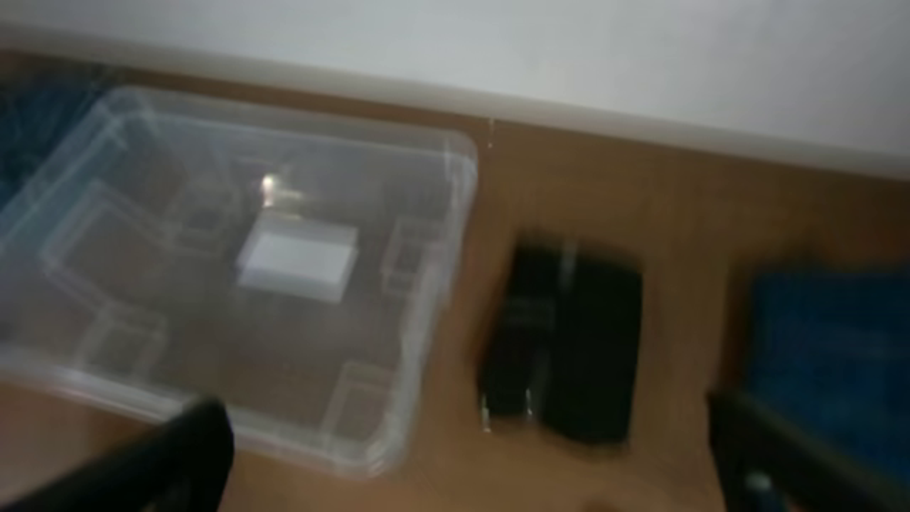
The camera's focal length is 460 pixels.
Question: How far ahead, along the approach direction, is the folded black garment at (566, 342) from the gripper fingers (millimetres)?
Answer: 264

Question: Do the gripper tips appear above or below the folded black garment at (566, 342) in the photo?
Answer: below

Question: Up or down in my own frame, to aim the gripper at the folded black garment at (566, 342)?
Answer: down

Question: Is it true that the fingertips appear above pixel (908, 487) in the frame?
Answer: yes

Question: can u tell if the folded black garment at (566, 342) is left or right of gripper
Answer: right

